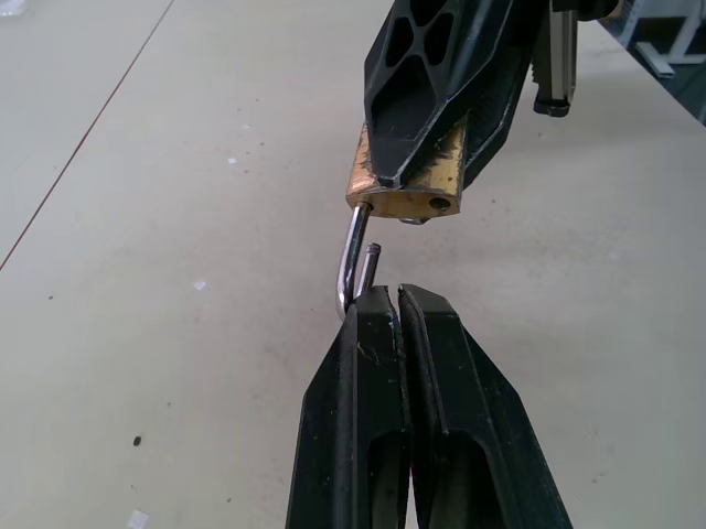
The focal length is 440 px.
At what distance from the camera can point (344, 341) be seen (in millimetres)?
74

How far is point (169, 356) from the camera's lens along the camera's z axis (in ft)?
0.560

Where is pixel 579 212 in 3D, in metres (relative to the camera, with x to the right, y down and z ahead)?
(0.112, -0.027, 0.214)

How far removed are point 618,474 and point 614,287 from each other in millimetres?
79

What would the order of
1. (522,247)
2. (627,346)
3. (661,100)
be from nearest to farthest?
(627,346) → (522,247) → (661,100)

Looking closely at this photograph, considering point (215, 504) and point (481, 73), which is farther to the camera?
point (215, 504)

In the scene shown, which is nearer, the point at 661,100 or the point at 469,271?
the point at 469,271

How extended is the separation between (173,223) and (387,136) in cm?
16.1

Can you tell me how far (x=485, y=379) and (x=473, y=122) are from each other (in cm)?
6.3

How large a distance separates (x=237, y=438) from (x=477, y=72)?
134mm

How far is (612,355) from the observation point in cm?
16.4

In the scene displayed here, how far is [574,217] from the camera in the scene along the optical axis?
0.693 ft

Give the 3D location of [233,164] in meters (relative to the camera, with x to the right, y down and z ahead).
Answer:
(-0.069, -0.059, 0.249)

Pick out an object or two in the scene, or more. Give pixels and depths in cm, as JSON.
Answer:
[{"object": "shackle", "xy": [351, 263], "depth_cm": 10.9}]

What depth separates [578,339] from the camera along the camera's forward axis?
0.554 ft

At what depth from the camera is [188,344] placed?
0.571 feet

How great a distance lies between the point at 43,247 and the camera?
0.698ft

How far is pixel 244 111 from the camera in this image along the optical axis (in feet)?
0.933
